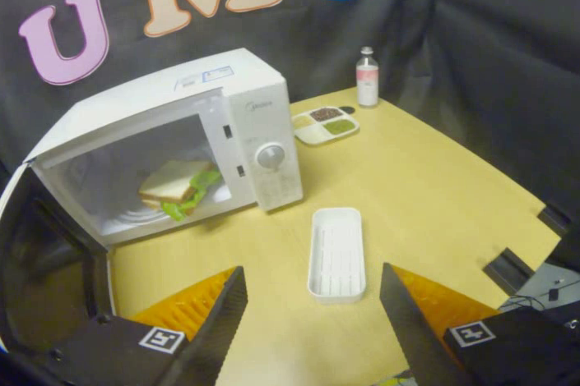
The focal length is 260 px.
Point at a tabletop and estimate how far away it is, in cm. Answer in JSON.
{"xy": [439, 190], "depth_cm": 45.0}
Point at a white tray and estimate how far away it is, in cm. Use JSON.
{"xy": [337, 253], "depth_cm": 36.5}
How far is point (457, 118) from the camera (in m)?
0.94
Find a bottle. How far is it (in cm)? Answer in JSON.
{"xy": [367, 78], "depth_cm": 65.7}
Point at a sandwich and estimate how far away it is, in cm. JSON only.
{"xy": [176, 186], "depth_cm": 39.9}
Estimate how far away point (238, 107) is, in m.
0.31
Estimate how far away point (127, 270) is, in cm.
35.4
